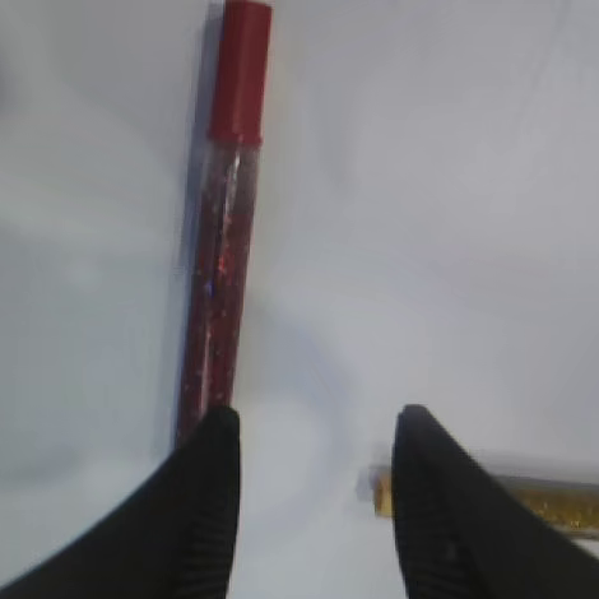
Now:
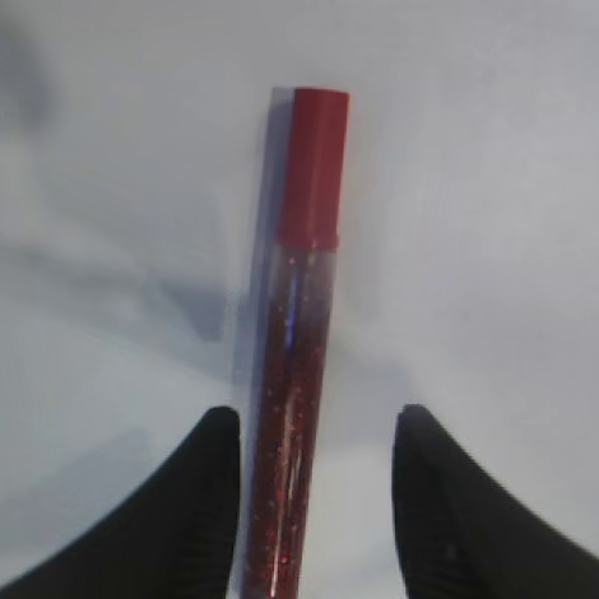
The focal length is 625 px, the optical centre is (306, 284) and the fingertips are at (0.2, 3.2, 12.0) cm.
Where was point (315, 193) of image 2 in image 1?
[241, 93]
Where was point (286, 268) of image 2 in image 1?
[216, 162]
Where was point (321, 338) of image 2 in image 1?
[246, 227]
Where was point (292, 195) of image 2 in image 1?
[222, 95]
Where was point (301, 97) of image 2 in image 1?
[231, 8]
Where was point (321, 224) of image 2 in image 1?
[247, 121]
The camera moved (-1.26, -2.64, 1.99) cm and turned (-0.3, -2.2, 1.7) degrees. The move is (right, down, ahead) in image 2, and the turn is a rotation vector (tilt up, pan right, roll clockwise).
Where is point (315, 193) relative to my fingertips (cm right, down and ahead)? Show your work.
Same point in image 1: (241, 93)
Lens distortion: small
With the camera's turn undone = (241, 93) rotated by (0.3, 2.2, -1.7) degrees = (259, 92)
Parallax in y = 92 - 193 = -101 px
Pixels from centre = 92 - 284 = -192 px
Depth = (focal length · move down - pixels from centre · move ahead) / parallax = (625 · (-2.64) - (-192) · 1.99) / (-101) = (-1650 - (-382.08)) / (-101) = -1267.92 / (-101) = 12.6 cm
Right of the camera = (x - centre x) · depth / focal length = (315 - 306) · 12.6 / 625 = 0.2 cm
Down from the camera = (y - centre y) · depth / focal length = (193 - 284) · 12.6 / 625 = -1.8 cm
From the fingertips = (right, down, depth) - fingertips = (0.2, -1.8, 12.6) - (0.2, 3.2, 12.0) = (0.0, -5.0, 0.6) cm
Between the fingers? no
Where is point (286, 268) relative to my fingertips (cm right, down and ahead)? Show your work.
Same point in image 1: (216, 162)
Lens distortion: small
With the camera's turn undone = (216, 162) rotated by (0.3, 2.2, -1.7) degrees = (237, 162)
Parallax in y = 162 - 268 = -106 px
Pixels from centre = 162 - 284 = -122 px
Depth = (focal length · move down - pixels from centre · move ahead) / parallax = (625 · (-2.64) - (-122) · 1.99) / (-106) = (-1650 - (-242.78)) / (-106) = -1407.22 / (-106) = 13.3 cm
Right of the camera = (x - centre x) · depth / focal length = (286 - 306) · 13.3 / 625 = -0.4 cm
Down from the camera = (y - centre y) · depth / focal length = (268 - 284) · 13.3 / 625 = -0.3 cm
From the fingertips = (right, down, depth) - fingertips = (-0.4, -0.3, 13.3) - (0.2, 3.2, 12.0) = (-0.6, -3.5, 1.3) cm
Between the fingers? no
